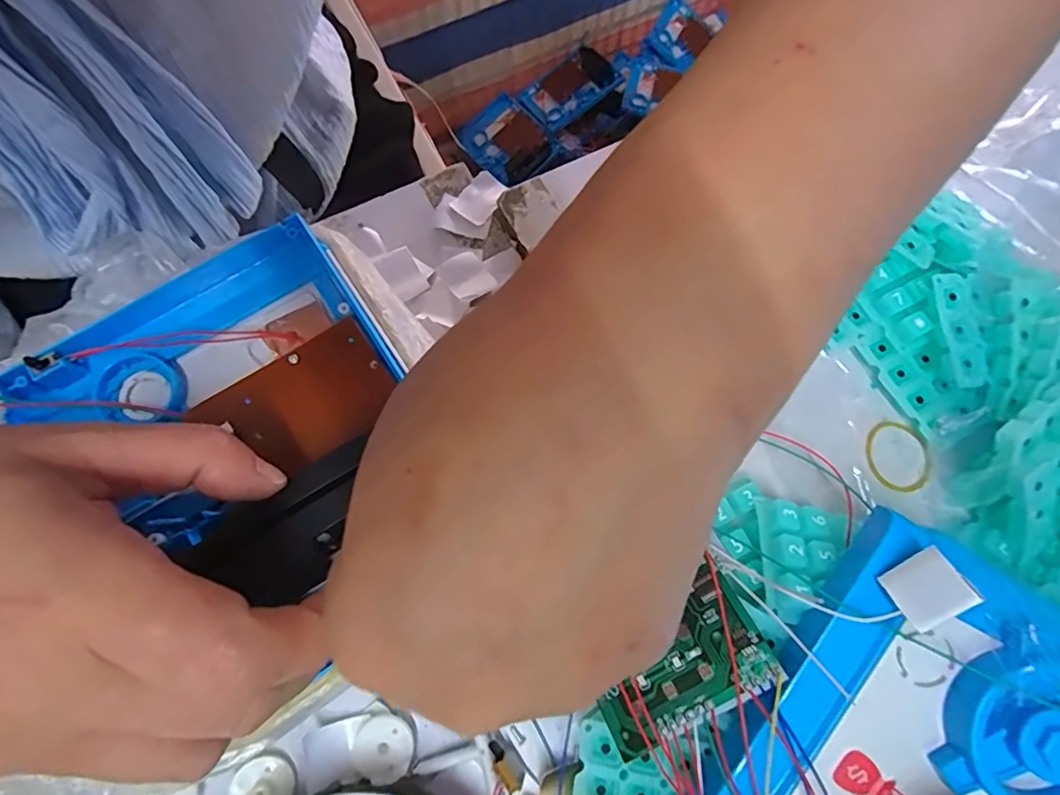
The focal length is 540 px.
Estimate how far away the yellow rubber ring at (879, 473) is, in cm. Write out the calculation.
Endpoints: (897, 421), (897, 492)
Actual size ~ 3.3 cm
Size in pixels = 492 - 421 = 71 px
Distance = focal length * actual size / size in pixels = 540 * 3.3 / 71 = 25.1 cm
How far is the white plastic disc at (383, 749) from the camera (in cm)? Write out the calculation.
Endpoints: (383, 713), (383, 784)
Actual size ~ 2.8 cm
Size in pixels = 784 - 713 = 71 px
Distance = focal length * actual size / size in pixels = 540 * 2.8 / 71 = 21.3 cm
